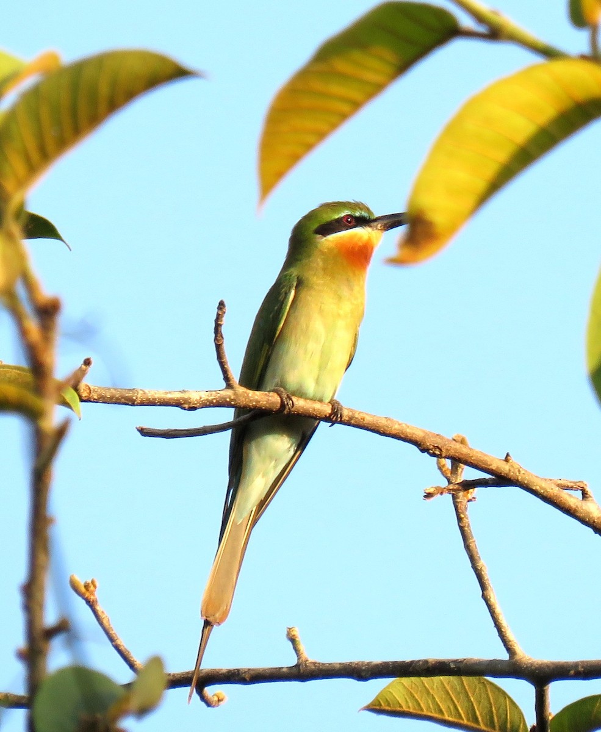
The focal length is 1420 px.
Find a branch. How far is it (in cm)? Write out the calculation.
Location: (479, 562)
Edge pixels: (454, 437), (509, 656)
Size in pixels = sqrt((509 - 454)^2 + (656 - 437)^2) = 226 px
Real size ≈ 9.5 cm
Depth = focal length * real size / size in pixels = 1420 * 9.5 / 226 = 59.7 cm
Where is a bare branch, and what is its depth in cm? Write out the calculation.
Location: (201, 429)
Edge pixels: (142, 435), (265, 415)
Size in pixels = sqrt((265 - 142)^2 + (435 - 415)^2) = 125 px
Real size ≈ 5.4 cm
Depth = focal length * real size / size in pixels = 1420 * 5.4 / 125 = 61.3 cm
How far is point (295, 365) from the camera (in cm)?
84.1
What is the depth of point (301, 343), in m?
0.847
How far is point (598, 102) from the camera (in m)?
0.409
